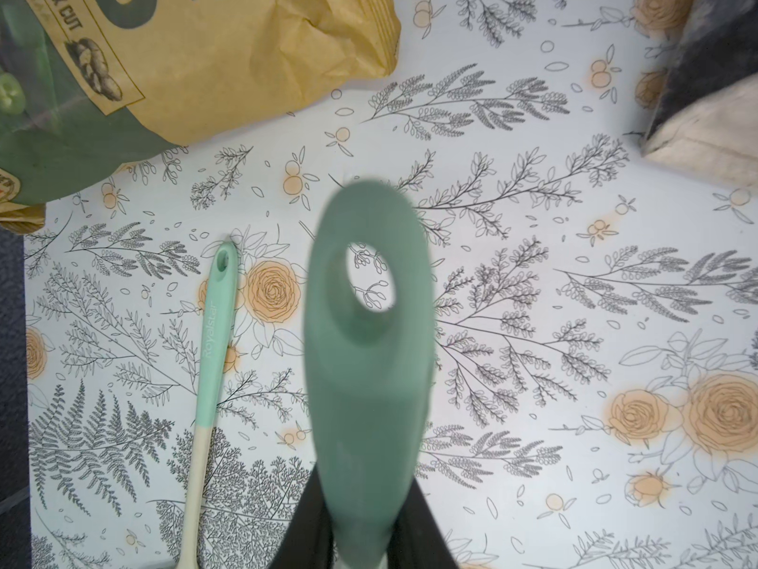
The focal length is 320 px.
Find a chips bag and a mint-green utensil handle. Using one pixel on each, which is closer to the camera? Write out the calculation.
Chips bag: at (52, 89), depth ≈ 14.4 cm
Mint-green utensil handle: at (223, 273), depth ≈ 20.6 cm
Depths: 14.4 < 20.6
Closer: chips bag
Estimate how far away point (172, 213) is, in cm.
22.1
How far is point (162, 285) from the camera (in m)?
0.226
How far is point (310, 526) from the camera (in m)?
0.065
